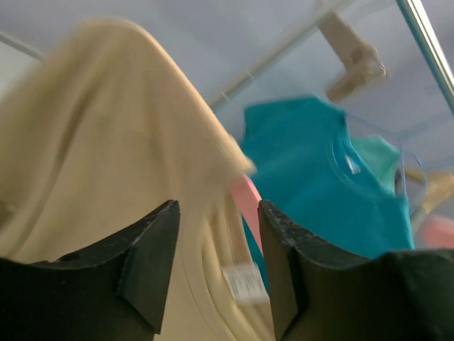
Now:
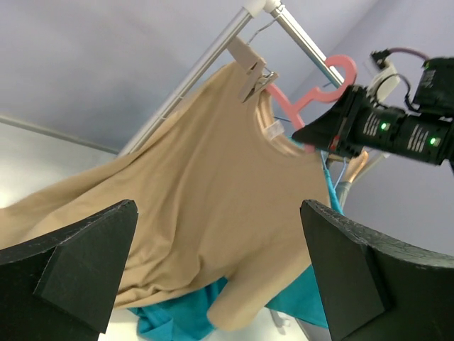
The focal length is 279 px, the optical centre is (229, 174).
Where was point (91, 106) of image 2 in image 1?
hidden
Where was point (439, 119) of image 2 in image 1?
moved
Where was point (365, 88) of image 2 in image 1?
moved
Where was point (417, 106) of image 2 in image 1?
moved
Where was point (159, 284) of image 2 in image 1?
hidden
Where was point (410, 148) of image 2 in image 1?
moved
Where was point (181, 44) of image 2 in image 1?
[259, 12]
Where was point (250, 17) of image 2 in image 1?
out of view
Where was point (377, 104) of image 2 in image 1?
out of view
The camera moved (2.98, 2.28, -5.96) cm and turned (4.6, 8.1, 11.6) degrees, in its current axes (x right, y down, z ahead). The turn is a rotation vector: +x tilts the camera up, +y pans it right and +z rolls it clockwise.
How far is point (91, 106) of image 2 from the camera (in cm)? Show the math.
Same point in image 1: hidden, so can't triangulate
Estimated depth ≈ 67.3 cm
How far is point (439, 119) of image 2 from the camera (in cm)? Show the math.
Same point in image 1: it moved, so can't triangulate
Estimated depth ≈ 32.7 cm
